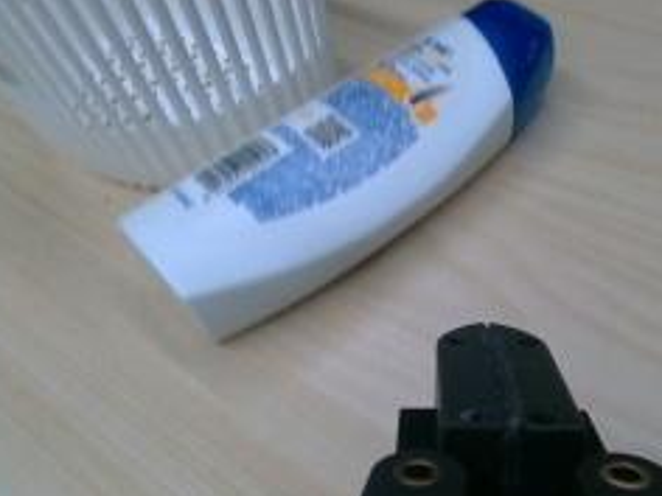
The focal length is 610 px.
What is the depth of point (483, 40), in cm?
22.0
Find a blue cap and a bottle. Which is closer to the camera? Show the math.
Blue cap: pixel (520, 37), depth ≈ 22.3 cm
Bottle: pixel (259, 228), depth ≈ 18.3 cm
Compare the depths: 18.3 < 22.3
Closer to the camera: bottle
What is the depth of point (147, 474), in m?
0.176
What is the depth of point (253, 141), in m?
0.200
